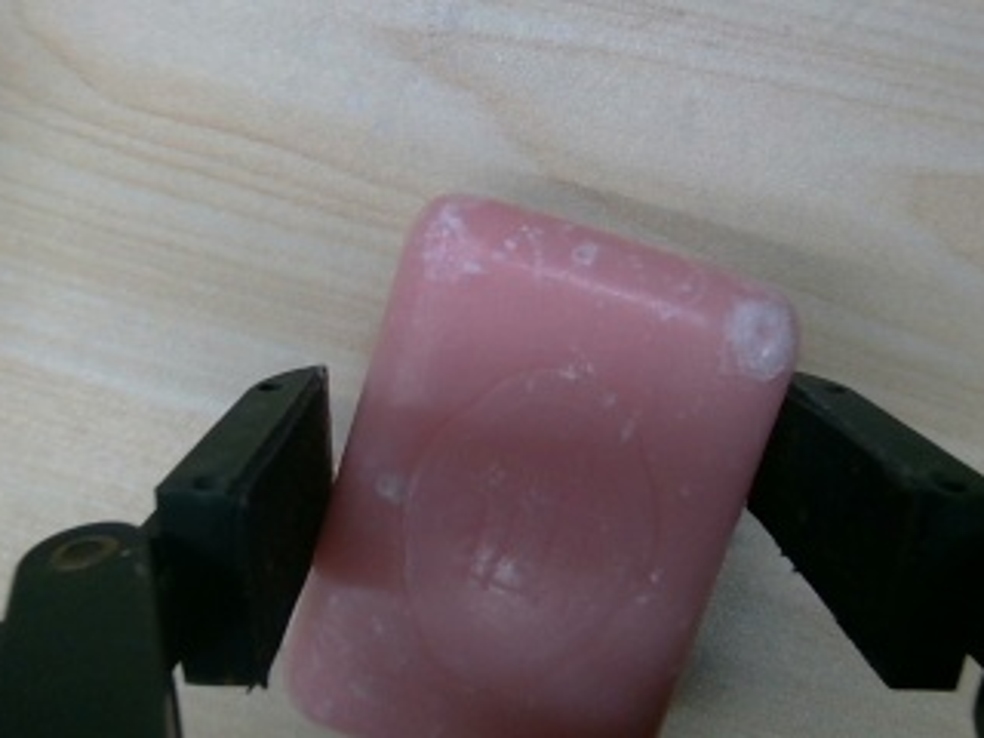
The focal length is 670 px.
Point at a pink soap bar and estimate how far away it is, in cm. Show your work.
Position in the image: (579, 373)
Endpoints: (350, 445), (721, 555)
Size in pixels = sqrt((721 - 350)^2 + (555 - 445)^2) = 387 px
Real size: about 4.4 cm
Distance = focal length * real size / size in pixels = 670 * 4.4 / 387 = 7.6 cm
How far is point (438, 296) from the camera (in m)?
0.072
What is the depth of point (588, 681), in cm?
7.5
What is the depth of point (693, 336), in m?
0.070
